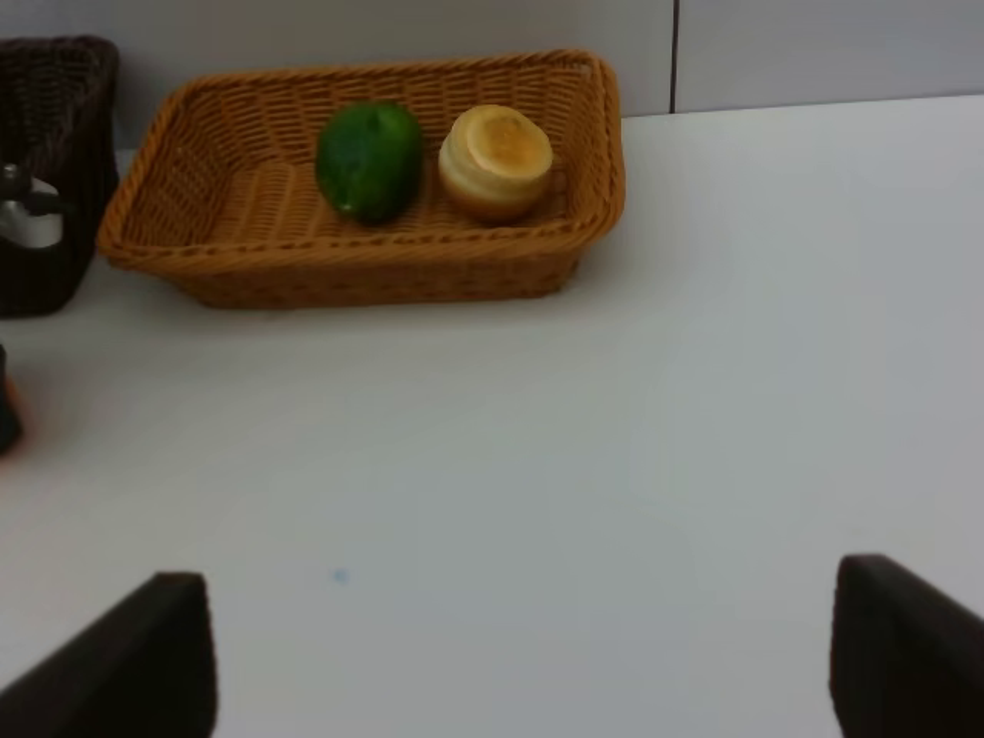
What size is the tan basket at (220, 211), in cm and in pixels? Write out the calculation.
Physical size: about 29.2 cm
Edge pixels: (111, 204), (624, 168)
Size in pixels = sqrt((624 - 111)^2 + (204 - 168)^2) = 514 px
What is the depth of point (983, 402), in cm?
46.2
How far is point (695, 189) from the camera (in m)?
0.604
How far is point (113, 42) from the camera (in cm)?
63.5
